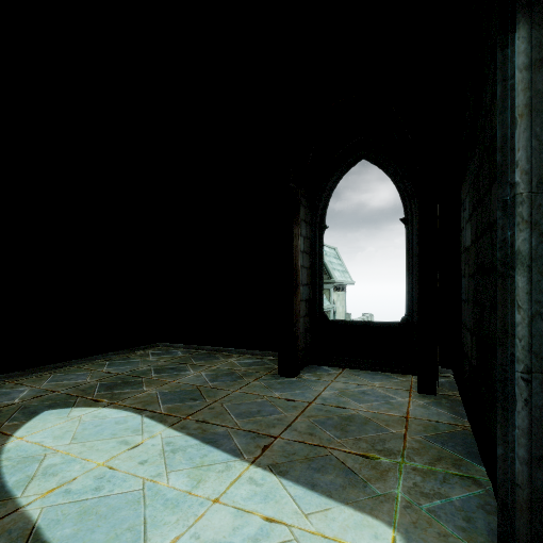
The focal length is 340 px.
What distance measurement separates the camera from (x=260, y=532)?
82.6 inches

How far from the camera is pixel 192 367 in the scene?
658cm

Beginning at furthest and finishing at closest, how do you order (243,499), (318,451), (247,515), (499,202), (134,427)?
1. (134,427)
2. (318,451)
3. (243,499)
4. (247,515)
5. (499,202)

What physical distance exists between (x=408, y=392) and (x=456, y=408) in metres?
0.76

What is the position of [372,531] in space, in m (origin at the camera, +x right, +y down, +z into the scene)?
(0.64, 1.68, 2.14)

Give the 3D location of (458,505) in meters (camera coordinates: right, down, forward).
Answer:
(1.35, 1.70, 2.44)

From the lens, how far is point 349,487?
8.63ft

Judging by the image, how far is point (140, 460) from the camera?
2.97 meters

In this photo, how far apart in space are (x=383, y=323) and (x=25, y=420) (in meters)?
5.79

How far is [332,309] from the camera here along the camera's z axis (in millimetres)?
22289

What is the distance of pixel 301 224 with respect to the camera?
6.64 m

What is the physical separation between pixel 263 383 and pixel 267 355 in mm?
2142

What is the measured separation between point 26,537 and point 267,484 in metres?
1.64

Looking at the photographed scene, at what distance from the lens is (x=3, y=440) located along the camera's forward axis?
10.9 ft

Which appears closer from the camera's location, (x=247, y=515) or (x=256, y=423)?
(x=247, y=515)

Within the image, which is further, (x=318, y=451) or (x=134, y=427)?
(x=134, y=427)

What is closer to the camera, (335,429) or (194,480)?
(194,480)

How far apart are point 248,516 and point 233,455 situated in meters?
0.88

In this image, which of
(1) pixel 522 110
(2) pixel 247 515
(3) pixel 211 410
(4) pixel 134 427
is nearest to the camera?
(1) pixel 522 110

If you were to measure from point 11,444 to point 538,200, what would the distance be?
15.6ft

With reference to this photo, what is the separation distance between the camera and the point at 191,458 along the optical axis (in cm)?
303

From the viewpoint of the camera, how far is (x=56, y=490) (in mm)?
2491

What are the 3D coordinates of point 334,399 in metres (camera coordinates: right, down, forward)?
(0.88, 1.82, 4.75)
